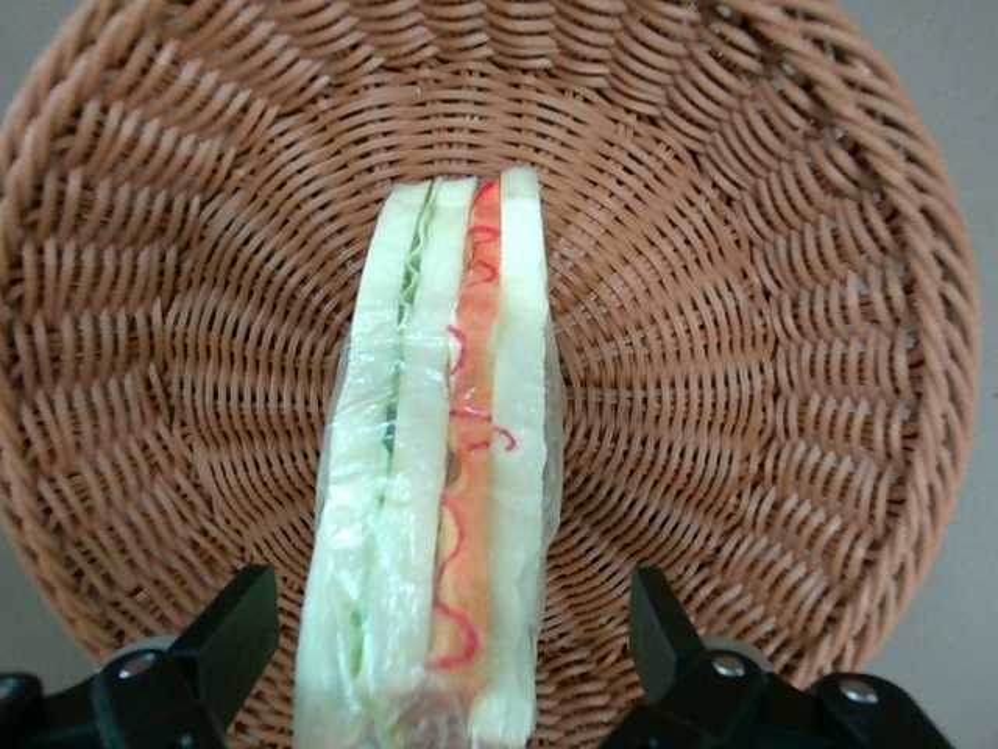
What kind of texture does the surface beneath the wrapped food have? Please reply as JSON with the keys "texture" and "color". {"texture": "woven wicker", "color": "brown"}
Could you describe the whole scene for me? A round brown wicker basket sits on a plain grey surface and fills most of the view. Inside it lies a long sandwich in clear wrap, with pale bread, a green layer and an orange layer marked with red squiggles. Two black gripper jaws are visible near the bottom, one on either side of the sandwich.
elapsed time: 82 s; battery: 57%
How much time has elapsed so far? 82 seconds
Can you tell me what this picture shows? A sandwich in clear plastic wrap lies in a round woven basket, with black gripper jaws reaching in from the bottom of the picture.
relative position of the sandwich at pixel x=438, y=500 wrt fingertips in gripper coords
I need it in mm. 2 left, 33 up and 31 back
